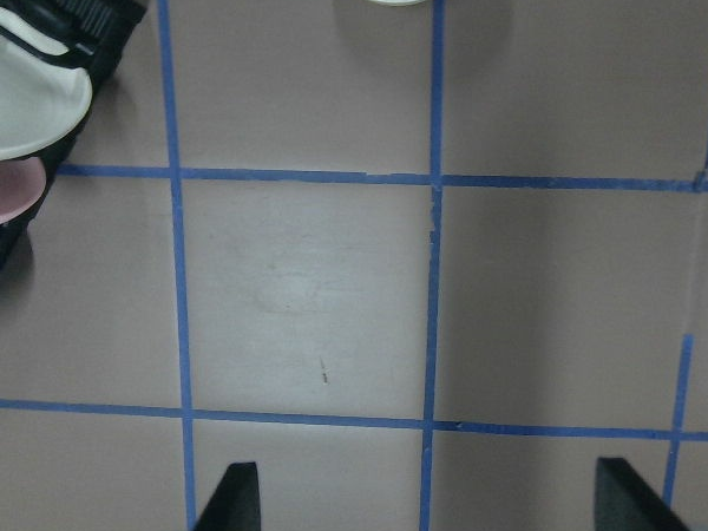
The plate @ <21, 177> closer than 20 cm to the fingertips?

No.

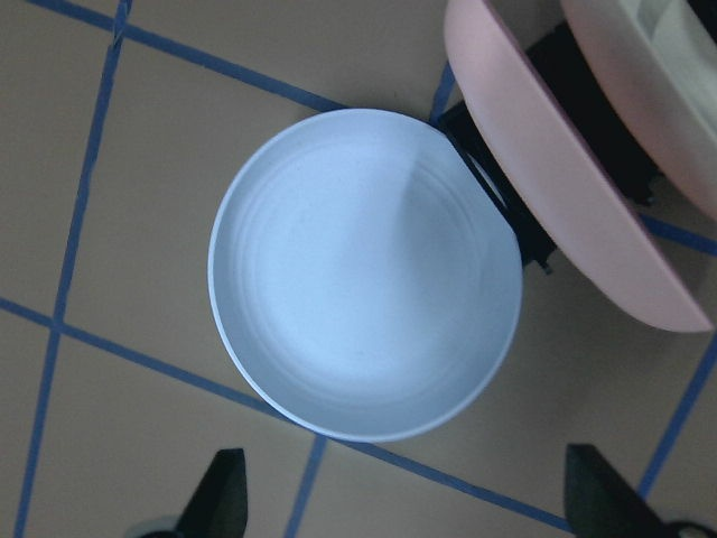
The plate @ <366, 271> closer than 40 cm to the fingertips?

Yes.

